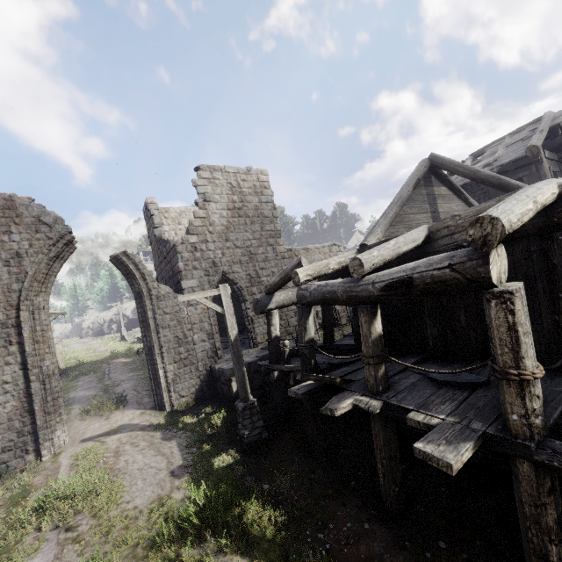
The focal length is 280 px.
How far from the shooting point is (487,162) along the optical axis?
56.4 feet

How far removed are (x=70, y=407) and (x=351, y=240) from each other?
51474mm

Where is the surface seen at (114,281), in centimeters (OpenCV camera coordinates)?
(-3960, 10, 6688)

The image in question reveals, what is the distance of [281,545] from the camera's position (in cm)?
504

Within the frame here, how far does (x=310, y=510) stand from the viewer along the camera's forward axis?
18.5 ft

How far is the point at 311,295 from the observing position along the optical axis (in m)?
6.70

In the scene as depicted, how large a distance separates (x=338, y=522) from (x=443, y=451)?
126 inches

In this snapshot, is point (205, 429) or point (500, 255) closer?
point (500, 255)

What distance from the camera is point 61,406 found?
395 inches

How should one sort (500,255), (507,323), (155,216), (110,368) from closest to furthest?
(507,323) < (500,255) < (155,216) < (110,368)

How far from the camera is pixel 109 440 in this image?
32.0ft

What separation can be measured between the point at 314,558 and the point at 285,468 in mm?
2378

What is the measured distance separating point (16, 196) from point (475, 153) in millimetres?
27279

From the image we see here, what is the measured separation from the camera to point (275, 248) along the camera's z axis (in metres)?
15.7

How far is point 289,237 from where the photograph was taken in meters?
53.1

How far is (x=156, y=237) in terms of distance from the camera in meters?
15.8

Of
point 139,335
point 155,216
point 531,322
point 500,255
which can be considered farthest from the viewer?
point 139,335

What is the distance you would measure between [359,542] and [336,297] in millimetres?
4309

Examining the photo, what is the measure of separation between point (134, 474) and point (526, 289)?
10048mm

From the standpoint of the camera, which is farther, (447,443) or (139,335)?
(139,335)

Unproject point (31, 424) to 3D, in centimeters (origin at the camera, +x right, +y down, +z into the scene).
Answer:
(-832, 478, 936)

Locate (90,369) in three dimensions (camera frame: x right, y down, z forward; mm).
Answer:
(-13415, 6227, 19828)

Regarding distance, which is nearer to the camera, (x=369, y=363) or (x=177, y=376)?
(x=369, y=363)
